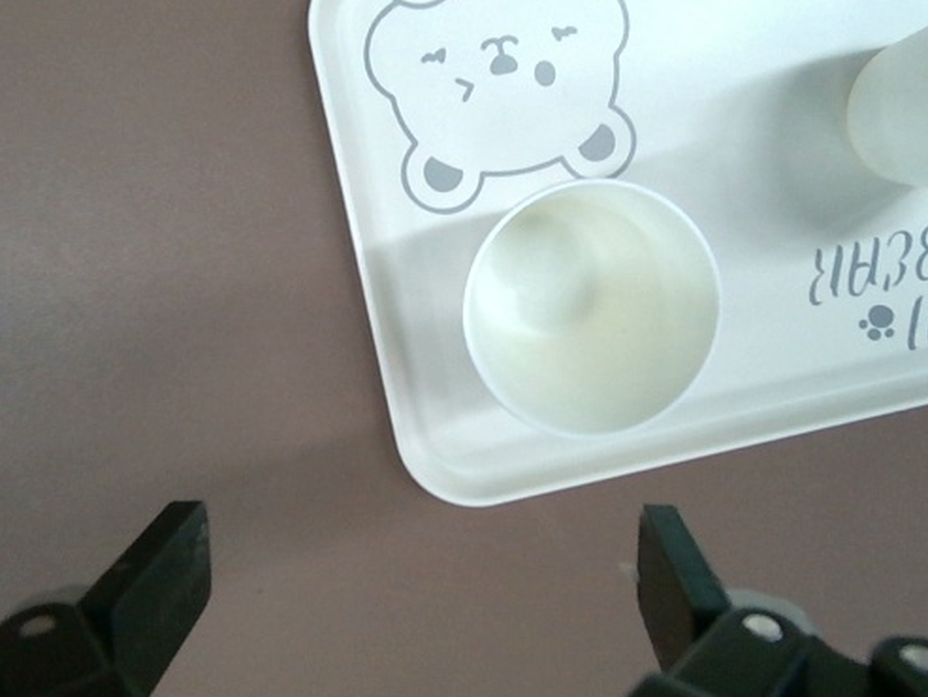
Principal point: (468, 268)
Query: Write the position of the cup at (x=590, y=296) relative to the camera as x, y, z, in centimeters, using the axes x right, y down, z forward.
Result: (4.9, 1.2, 29.5)
